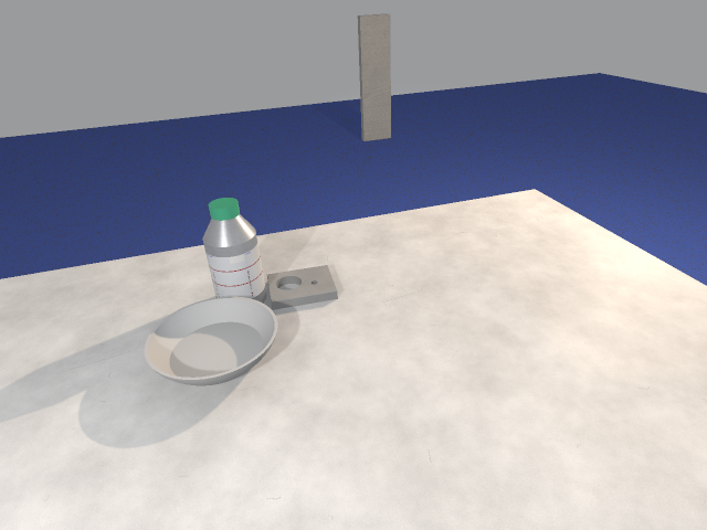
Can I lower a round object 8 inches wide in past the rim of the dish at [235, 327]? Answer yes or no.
No
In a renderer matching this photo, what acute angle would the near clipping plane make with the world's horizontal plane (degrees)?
Approx. 59°
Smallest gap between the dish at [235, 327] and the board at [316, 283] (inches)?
Approx. 1 inch
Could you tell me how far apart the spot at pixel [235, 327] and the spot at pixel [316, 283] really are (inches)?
Approx. 4 inches
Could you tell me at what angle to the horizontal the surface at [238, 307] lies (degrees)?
Approx. 57°
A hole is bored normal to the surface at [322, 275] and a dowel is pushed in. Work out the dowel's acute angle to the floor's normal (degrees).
Approx. 1°
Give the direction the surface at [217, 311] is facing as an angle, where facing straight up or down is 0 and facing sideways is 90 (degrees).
Approx. 53°
